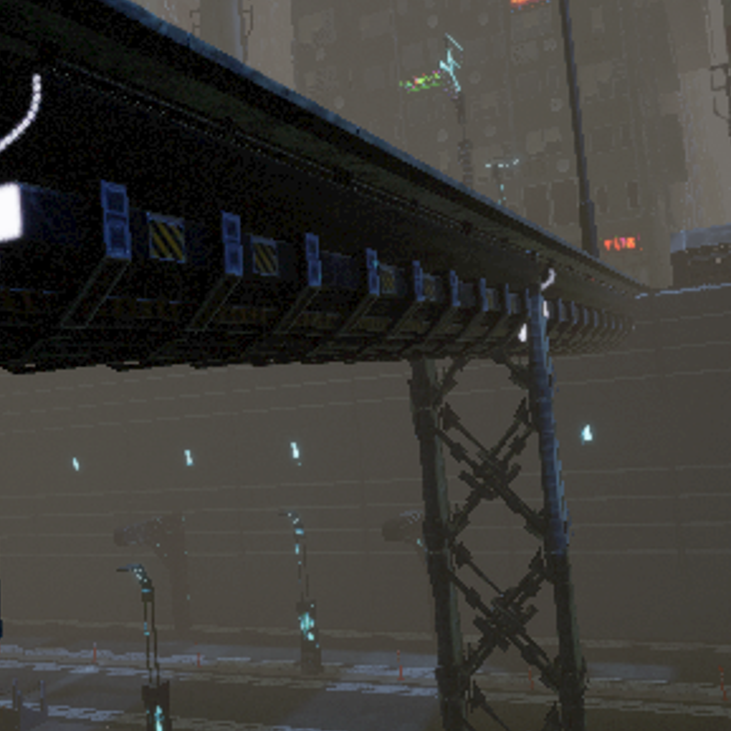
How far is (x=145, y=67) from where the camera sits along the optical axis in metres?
5.96

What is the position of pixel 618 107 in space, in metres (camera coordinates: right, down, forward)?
(12.57, -12.76, 38.62)

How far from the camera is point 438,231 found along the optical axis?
1092cm

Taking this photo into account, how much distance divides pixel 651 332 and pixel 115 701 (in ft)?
72.2

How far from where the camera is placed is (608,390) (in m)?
28.1

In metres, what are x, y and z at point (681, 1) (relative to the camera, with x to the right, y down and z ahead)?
(19.78, -22.71, 48.20)

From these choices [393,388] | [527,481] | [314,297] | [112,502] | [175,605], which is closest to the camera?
[314,297]

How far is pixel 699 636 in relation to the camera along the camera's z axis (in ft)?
89.0

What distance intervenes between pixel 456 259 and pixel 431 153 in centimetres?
3119

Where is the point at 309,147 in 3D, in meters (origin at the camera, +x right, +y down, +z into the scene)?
(-0.54, -2.24, 8.26)

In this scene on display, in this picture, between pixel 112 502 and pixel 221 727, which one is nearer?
pixel 221 727

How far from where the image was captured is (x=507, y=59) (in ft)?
129

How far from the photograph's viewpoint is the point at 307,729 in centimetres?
2394

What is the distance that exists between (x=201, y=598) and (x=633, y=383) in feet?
68.9

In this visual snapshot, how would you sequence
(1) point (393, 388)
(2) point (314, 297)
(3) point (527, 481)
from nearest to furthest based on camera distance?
(2) point (314, 297), (3) point (527, 481), (1) point (393, 388)

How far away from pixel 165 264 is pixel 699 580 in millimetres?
25636

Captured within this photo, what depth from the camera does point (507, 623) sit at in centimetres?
1644

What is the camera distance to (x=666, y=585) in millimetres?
27590

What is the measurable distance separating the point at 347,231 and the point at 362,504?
24.9 meters

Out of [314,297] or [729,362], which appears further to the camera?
[729,362]

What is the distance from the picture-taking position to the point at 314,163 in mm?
8833

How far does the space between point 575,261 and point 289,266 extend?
40.0 feet

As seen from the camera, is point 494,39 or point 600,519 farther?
point 494,39
